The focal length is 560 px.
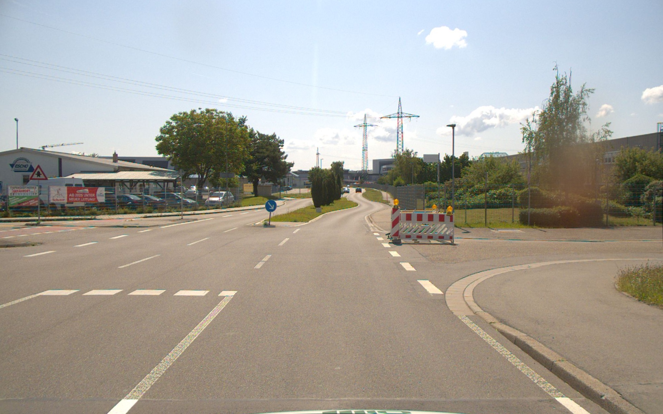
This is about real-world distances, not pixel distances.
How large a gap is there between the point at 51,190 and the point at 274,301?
32.8 meters

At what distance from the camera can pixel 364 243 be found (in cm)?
1901

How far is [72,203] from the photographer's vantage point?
126 feet

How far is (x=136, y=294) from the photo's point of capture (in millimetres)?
8896

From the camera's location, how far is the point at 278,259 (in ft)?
46.1

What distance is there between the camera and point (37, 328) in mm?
6621

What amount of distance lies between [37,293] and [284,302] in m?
4.03

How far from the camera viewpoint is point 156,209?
44708 mm

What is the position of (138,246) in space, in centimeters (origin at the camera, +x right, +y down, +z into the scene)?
(-631, 129, 1769)

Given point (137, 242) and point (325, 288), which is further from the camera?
point (137, 242)

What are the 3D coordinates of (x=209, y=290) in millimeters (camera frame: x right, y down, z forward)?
(-2133, 1387, 9332)

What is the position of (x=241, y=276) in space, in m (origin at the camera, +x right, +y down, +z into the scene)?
(-1.88, 1.37, 10.98)

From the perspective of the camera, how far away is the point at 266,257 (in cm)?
1449

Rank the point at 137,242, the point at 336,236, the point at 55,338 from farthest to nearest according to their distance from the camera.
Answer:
the point at 336,236 → the point at 137,242 → the point at 55,338

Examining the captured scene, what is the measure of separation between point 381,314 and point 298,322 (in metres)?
1.22

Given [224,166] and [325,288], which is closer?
[325,288]

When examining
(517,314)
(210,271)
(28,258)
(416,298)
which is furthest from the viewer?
(28,258)

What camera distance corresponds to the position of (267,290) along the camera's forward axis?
951 cm

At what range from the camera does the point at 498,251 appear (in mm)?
16906

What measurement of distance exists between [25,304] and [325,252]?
8.90 metres

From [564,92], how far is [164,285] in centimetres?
2839

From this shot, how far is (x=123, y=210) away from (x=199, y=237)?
74.8ft

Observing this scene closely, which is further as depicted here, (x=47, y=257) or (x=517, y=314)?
(x=47, y=257)
